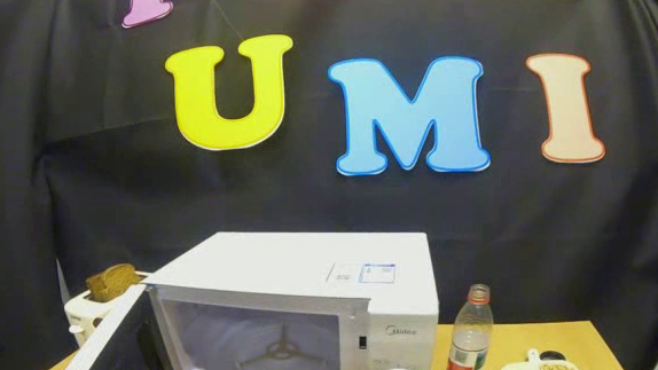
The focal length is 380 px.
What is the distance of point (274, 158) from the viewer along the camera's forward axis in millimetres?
833

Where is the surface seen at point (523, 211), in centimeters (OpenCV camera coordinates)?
(43.0, 5.0, 73.2)

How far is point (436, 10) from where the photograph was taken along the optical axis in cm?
74.6

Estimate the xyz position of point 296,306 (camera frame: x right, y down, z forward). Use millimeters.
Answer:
(-38, 162, 410)

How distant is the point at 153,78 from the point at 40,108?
0.436 meters

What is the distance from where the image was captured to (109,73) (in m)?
0.882

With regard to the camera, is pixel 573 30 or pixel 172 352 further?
pixel 573 30

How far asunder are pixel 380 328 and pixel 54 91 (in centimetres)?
117.7

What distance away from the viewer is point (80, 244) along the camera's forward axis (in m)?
0.878

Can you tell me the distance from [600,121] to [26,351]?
1.807 meters

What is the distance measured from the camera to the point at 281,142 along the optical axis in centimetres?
82.7

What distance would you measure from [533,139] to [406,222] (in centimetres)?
36.4

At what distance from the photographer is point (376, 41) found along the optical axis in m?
0.775

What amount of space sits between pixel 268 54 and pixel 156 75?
31.3cm

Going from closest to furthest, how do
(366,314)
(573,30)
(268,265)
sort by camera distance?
(366,314), (268,265), (573,30)

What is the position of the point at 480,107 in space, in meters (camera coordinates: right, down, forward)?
(0.331, -0.203, 0.745)

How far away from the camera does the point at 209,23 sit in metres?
0.826

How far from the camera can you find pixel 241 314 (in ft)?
1.990

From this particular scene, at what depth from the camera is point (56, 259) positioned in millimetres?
872

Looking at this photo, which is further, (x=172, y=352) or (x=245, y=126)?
(x=245, y=126)

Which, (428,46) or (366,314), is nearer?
(366,314)

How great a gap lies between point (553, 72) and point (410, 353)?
0.751 m

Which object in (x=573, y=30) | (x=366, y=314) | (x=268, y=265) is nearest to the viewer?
(x=366, y=314)
